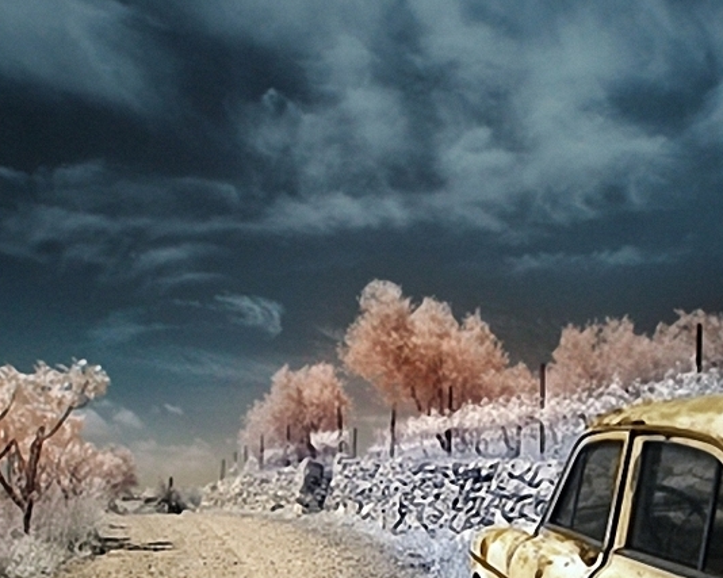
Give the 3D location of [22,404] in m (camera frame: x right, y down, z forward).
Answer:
(-4.02, 1.52, 7.81)

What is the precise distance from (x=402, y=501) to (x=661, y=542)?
9795mm

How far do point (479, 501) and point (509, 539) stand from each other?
21.1 ft

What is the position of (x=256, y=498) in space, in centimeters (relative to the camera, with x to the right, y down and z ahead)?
(-301, 628, 1765)

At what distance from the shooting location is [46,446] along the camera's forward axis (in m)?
8.90

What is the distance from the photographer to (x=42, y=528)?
8.02m

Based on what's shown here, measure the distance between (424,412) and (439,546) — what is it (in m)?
9.32

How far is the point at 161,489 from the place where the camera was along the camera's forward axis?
18.6 meters

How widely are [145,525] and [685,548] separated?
1161 cm

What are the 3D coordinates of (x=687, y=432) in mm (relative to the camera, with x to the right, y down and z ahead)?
(1156, 517, 2065)

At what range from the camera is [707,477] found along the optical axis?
2003mm

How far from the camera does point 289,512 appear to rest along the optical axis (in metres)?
15.2

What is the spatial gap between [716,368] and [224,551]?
31.7 feet

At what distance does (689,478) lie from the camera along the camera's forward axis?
6.86ft

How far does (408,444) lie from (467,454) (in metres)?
3.41

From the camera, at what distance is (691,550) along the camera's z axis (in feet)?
6.41

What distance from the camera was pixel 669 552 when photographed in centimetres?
208

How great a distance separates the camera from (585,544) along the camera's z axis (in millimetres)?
2532
